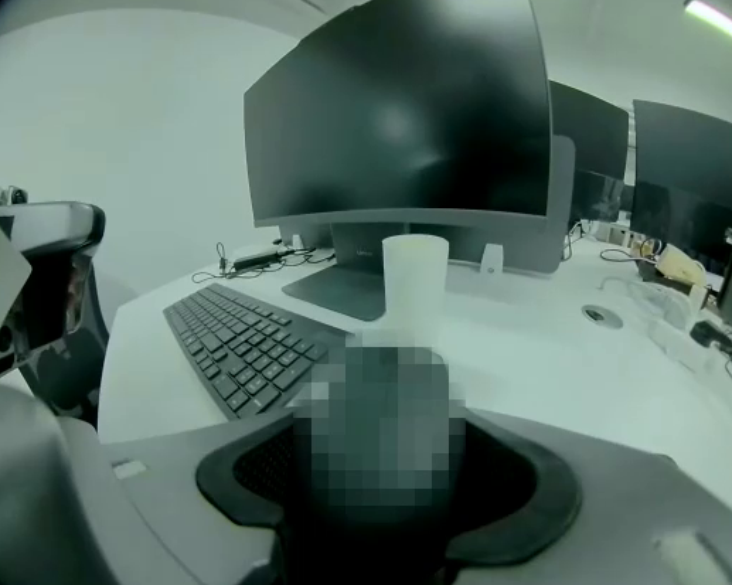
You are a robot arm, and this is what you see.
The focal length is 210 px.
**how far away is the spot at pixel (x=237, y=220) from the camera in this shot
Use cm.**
128.1 centimetres

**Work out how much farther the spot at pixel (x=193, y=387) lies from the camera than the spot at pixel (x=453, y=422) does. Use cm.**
9.6 centimetres

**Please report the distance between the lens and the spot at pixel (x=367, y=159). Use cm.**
24.0 centimetres

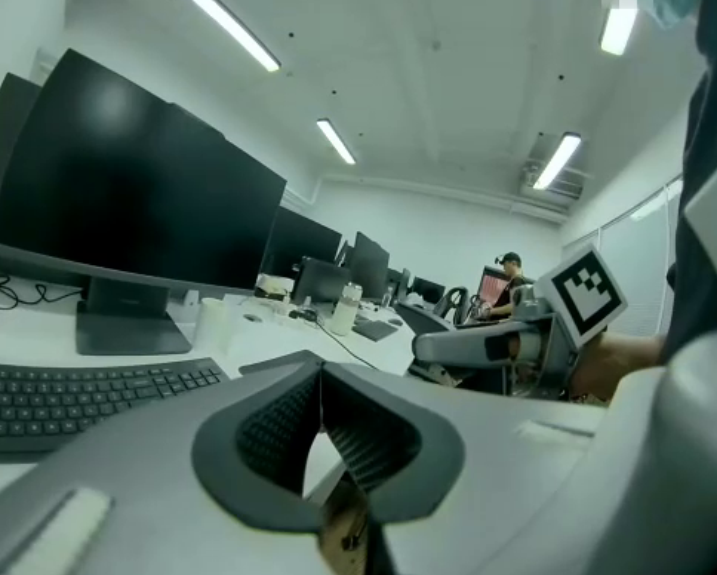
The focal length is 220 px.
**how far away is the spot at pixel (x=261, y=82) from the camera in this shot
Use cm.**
233.2 centimetres

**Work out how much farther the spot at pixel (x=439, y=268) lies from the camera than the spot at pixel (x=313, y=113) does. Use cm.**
103.0 centimetres

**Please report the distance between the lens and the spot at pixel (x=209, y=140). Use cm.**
30.5 centimetres

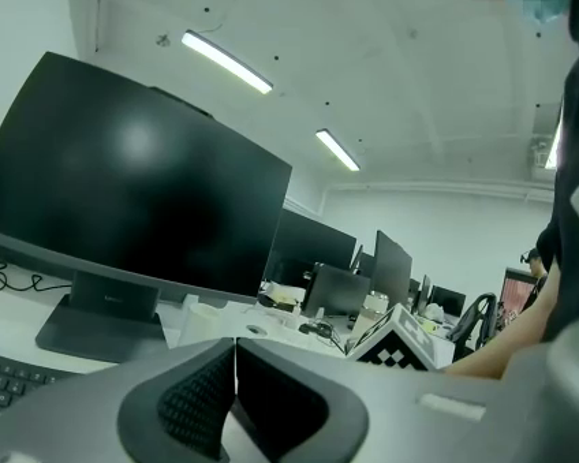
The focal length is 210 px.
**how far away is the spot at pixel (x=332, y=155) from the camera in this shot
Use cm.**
441.6 centimetres

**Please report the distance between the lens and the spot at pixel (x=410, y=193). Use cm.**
400.1 centimetres

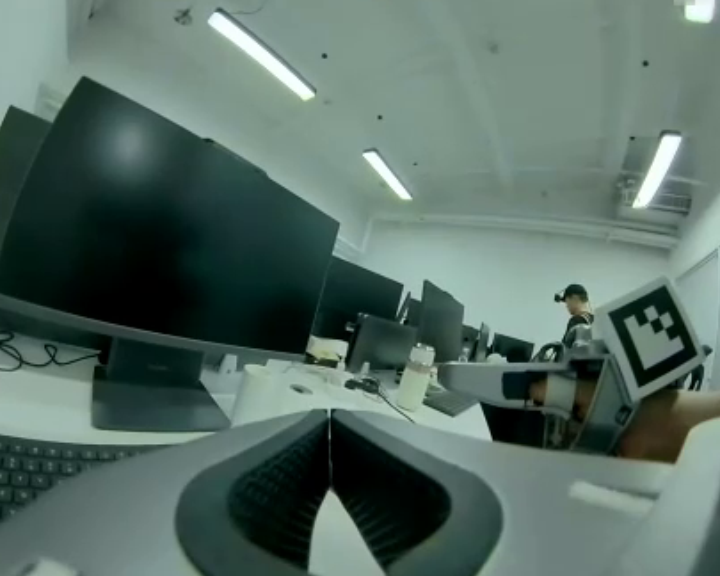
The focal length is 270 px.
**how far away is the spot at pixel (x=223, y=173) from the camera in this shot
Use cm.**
36.9 centimetres

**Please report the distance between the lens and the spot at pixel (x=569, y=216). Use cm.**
353.3 centimetres

